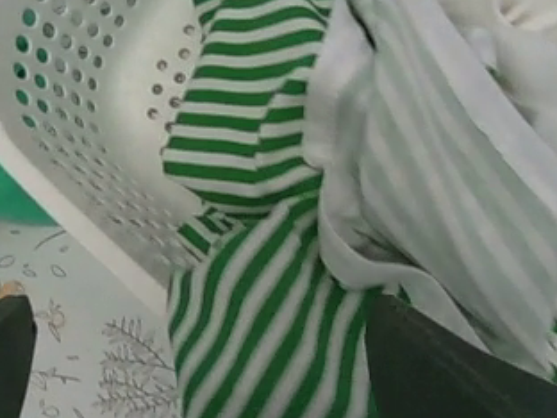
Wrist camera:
(1) How far off is the point at (518,315) from whoever took this picture, in centimeters?
Solution: 20.5 cm
(2) How far off is the point at (531,279) from whoever took this picture, in centimeters?
Solution: 20.1 cm
(3) How far off is the point at (293,399) from whoever took this picture, in centimeters?
Solution: 18.1 cm
(4) How far off is the point at (234,142) from whoever took this picture, in centimeters?
Solution: 23.8 cm
(5) How far off is the point at (466,6) from whoever took this picture, in centimeters?
Solution: 25.9 cm
(6) How far off is the point at (175,20) from whoever took this picture, in centimeters?
Solution: 33.7 cm
(7) I'd like the distance from the camera to the point at (281,84). Measure in centimeters.
Solution: 22.9 cm
